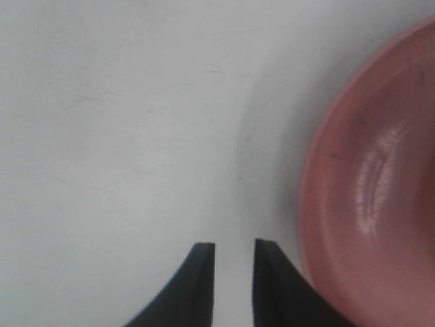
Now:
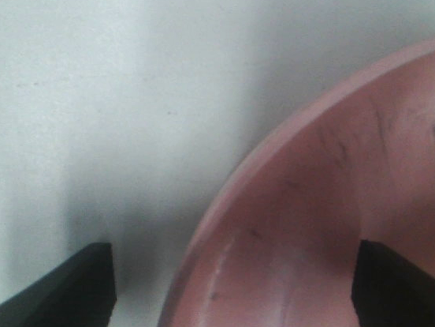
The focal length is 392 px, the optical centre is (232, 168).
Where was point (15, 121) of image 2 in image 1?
[244, 53]
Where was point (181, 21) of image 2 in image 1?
[329, 9]
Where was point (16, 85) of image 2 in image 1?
[248, 36]
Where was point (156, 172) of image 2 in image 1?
[306, 85]
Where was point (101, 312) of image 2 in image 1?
on the gripper
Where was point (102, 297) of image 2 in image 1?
on the gripper
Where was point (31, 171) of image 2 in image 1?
[247, 78]
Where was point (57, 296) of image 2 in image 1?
on the gripper
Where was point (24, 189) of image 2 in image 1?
[242, 87]
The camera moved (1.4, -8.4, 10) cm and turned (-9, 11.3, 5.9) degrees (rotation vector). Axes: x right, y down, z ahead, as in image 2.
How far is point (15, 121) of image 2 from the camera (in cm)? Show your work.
Same point in image 1: (244, 53)
Lens distortion: small
With the camera's turn undone = (244, 53) rotated by (9, -11.3, -5.9) degrees = (148, -17)
Parallax in y = -17 − 121 = -138 px
Pixels from centre = -17 − 168 = -185 px
Depth = (focal length × move down − pixels from centre × move ahead) / parallax = (392 × (-8.4) − (-185) × 10) / (-138) = (-3292.8 − (-1850)) / (-138) = -1442.8 / (-138) = 10.5 cm
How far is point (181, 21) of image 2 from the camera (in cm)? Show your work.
Same point in image 1: (329, 9)
Lens distortion: small
With the camera's turn undone = (329, 9) rotated by (9, -11.3, -5.9) degrees = (233, -69)
Parallax in y = -69 − 21 = -90 px
Pixels from centre = -69 − 168 = -237 px
Depth = (focal length × move down − pixels from centre × move ahead) / parallax = (392 × (-8.4) − (-237) × 10) / (-90) = (-3292.8 − (-2370)) / (-90) = -922.8 / (-90) = 10.3 cm
